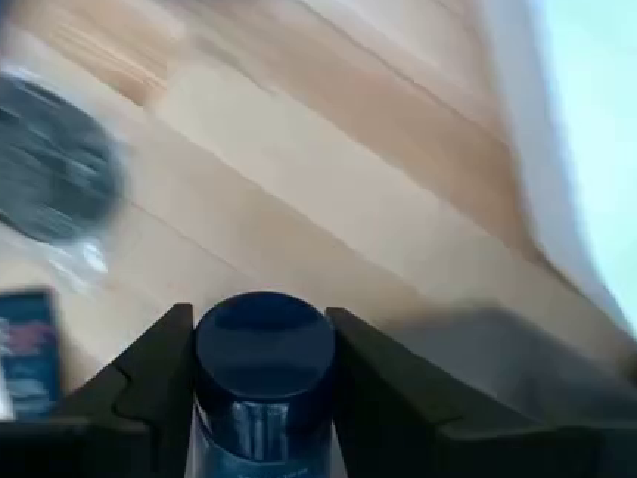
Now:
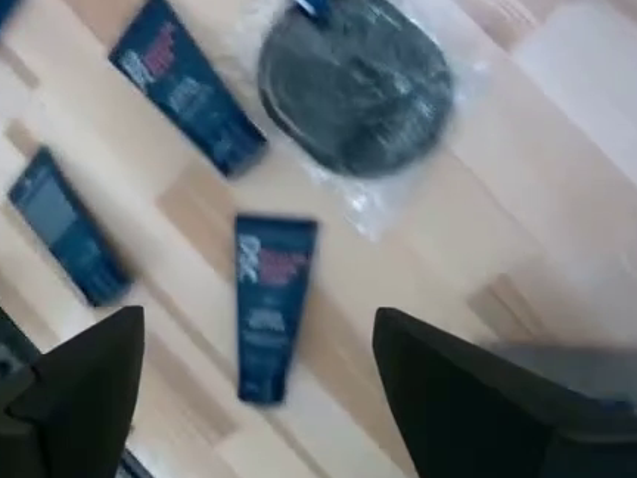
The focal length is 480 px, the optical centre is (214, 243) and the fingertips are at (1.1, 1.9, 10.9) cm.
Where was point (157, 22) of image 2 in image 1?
out of view
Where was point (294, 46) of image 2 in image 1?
out of view
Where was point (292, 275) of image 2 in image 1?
[42, 343]
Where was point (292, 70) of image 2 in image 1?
out of view
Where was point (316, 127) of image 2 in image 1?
[13, 207]
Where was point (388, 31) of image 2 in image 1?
[45, 110]
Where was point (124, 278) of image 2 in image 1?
out of view
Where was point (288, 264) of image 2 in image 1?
[35, 334]
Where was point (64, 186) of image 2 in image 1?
out of view
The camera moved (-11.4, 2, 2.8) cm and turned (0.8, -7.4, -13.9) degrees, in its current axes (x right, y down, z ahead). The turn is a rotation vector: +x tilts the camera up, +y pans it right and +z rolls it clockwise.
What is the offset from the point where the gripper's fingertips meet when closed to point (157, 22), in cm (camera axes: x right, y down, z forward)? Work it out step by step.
In image 1: out of view, so can't triangulate
Depth ≈ 24.1 cm
Right of the camera = (x − centre x) × depth / focal length = (157 − 214) × 24.1 / 480 = -2.9 cm
Down from the camera = (y − centre y) × depth / focal length = (22 − 243) × 24.1 / 480 = -11.1 cm
From the fingertips = (right, down, depth) − fingertips = (-2.9, -11.1, 24.1) − (1.1, 1.9, 10.9) = (-4.0, -13.0, 13.2) cm
Between the fingers? no
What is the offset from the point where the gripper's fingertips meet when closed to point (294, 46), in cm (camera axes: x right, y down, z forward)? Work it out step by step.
In image 1: out of view, so can't triangulate
Depth ≈ 22.5 cm
Right of the camera = (x − centre x) × depth / focal length = (294 − 214) × 22.5 / 480 = 3.8 cm
Down from the camera = (y − centre y) × depth / focal length = (46 − 243) × 22.5 / 480 = -9.2 cm
From the fingertips = (right, down, depth) − fingertips = (3.8, -9.2, 22.5) − (1.1, 1.9, 10.9) = (2.7, -11.1, 11.6) cm
Between the fingers? no
